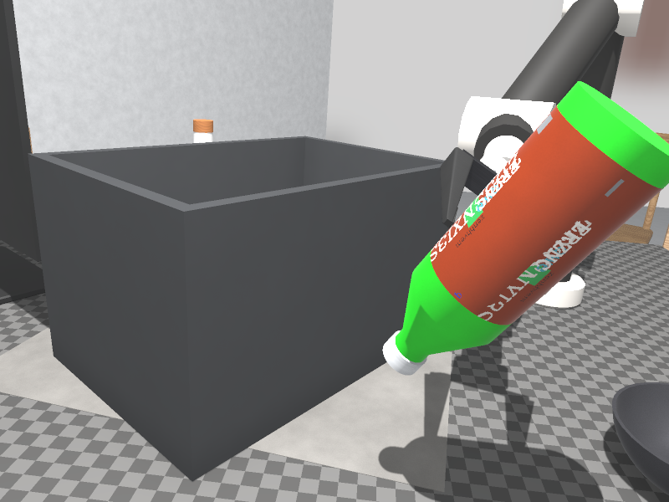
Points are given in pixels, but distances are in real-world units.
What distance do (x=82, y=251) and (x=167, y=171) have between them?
0.171 metres

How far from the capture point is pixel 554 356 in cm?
64.0

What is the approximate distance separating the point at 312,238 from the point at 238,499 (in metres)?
0.212

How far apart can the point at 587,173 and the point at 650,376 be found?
46.9cm

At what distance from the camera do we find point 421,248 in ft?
1.942

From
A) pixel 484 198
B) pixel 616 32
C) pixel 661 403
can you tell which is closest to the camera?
pixel 484 198

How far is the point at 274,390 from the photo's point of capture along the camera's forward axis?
0.459 metres

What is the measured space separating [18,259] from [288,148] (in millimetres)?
454

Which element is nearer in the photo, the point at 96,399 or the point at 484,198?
the point at 484,198

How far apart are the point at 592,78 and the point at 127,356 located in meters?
0.632

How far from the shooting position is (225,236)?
37.2 centimetres

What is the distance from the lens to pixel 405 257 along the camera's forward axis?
22.51 inches

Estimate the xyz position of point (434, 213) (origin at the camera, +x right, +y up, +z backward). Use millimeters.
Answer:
(114, 42, -595)

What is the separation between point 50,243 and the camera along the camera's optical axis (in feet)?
1.663

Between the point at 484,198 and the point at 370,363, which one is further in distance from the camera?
the point at 370,363

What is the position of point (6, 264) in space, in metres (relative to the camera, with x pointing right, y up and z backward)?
(-0.491, -0.021, -0.779)

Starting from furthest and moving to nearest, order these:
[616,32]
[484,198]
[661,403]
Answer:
[616,32], [661,403], [484,198]

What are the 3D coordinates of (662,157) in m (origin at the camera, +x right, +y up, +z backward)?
(0.153, 0.043, -0.243)

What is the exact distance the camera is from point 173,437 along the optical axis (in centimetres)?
41.7

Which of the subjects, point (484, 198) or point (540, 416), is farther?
point (540, 416)

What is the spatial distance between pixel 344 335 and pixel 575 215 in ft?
0.979

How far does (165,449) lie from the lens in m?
0.432

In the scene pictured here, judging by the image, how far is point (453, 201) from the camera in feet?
1.138
